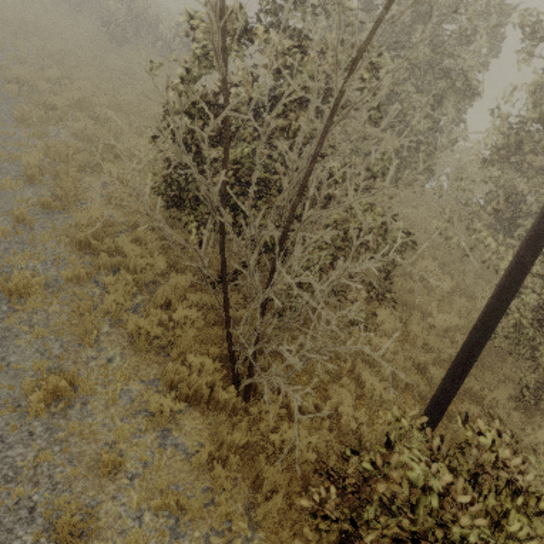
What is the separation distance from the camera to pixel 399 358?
7797mm

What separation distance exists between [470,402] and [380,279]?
115 inches

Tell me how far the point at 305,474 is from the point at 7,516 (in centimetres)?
345

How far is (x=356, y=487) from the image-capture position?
5258mm

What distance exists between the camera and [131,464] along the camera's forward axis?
601 cm

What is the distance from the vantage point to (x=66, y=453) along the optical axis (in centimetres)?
611

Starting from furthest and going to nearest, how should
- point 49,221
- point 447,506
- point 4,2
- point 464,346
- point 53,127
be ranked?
1. point 4,2
2. point 53,127
3. point 49,221
4. point 464,346
5. point 447,506

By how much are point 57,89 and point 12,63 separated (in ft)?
12.7

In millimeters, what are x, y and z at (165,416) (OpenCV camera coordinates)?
(-1366, 1899, 6454)

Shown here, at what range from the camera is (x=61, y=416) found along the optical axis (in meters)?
6.51

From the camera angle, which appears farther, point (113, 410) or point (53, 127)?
point (53, 127)

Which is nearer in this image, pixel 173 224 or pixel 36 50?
pixel 173 224

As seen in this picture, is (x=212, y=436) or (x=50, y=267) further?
(x=50, y=267)

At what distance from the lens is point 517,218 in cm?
993

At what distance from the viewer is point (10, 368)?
7011 mm

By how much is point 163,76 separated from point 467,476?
21.7m

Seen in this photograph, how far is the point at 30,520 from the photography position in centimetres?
546

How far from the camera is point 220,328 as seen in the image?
859 cm

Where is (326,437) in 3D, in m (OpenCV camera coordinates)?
(0.83, 2.35, 6.68)

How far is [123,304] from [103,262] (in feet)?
3.60

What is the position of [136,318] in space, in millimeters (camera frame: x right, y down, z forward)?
(-1994, 663, 7211)

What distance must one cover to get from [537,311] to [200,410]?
5.74 meters

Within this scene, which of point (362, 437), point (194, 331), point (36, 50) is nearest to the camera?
point (362, 437)
